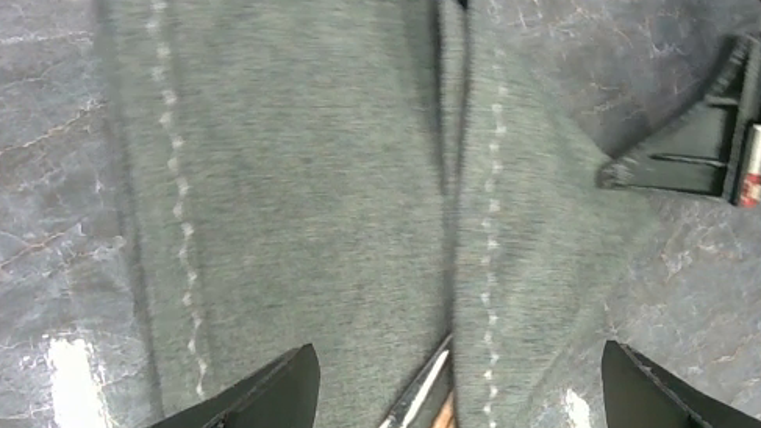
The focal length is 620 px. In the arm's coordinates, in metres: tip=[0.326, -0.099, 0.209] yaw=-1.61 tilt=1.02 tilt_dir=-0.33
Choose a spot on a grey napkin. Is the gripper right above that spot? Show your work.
Grey napkin: pixel (360, 185)
Where the gripper would land: (307, 342)
Gap right in the picture ≈ 0.028 m
Gap up in the picture ≈ 0.087 m
Picture right, in the arm's axes = (cos(yaw), sin(yaw)) = (cos(-1.61), sin(-1.61)) = (-0.039, -0.999)
Picture up, in the arm's axes = (-sin(yaw), cos(yaw)) = (0.999, -0.039)
Move = gap right · picture right + gap up · picture up = 0.028 · (-0.039, -0.999) + 0.087 · (0.999, -0.039) = (0.086, -0.031) m
Goal = tip + move = (0.326, -0.099) + (0.086, -0.031) = (0.412, -0.130) m
Distance to move = √(0.086² + (-0.031)²) = 0.091 m
Lined up (within 0.02 m)? 0.091 ≥ 0.02, so no
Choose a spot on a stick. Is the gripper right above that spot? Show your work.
Stick: pixel (444, 419)
Where the gripper would land: (307, 342)
Gap right in the picture ≈ 0.079 m
Gap up in the picture ≈ -0.046 m
Picture right, in the arm's axes = (cos(yaw), sin(yaw)) = (cos(-1.61), sin(-1.61)) = (-0.039, -0.999)
Picture up, in the arm's axes = (-sin(yaw), cos(yaw)) = (0.999, -0.039)
Move = gap right · picture right + gap up · picture up = 0.079 · (-0.039, -0.999) + (-0.046) · (0.999, -0.039) = (-0.049, -0.077) m
Goal = tip + move = (0.326, -0.099) + (-0.049, -0.077) = (0.277, -0.176) m
Distance to move = √((-0.049)² + (-0.077)²) = 0.091 m
Lined up (within 0.02 m)? 0.091 ≥ 0.02, so no
